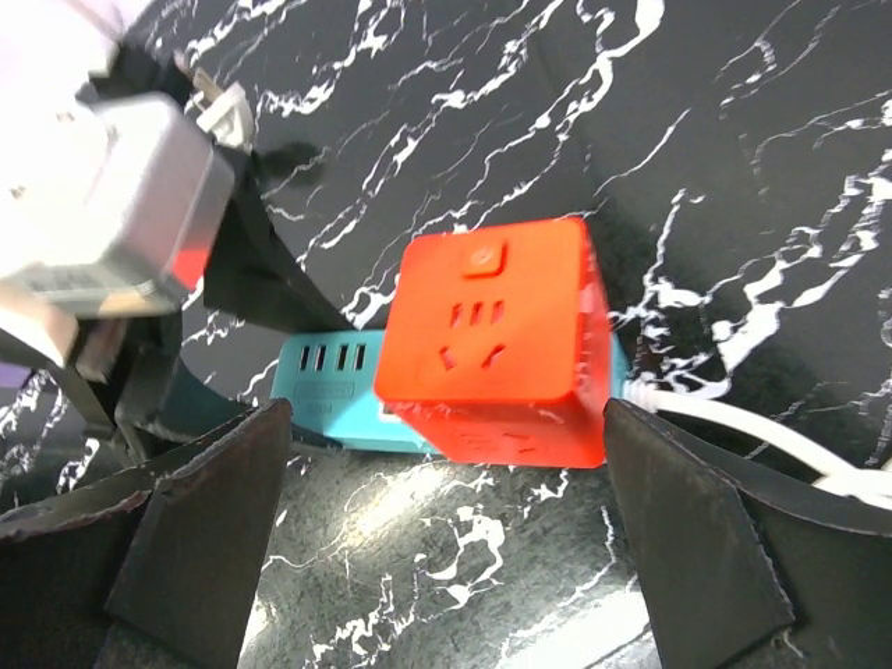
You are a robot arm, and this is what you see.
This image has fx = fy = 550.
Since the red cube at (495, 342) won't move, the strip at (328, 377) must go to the right in the image to meet it.
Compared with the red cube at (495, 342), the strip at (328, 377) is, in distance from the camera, farther.
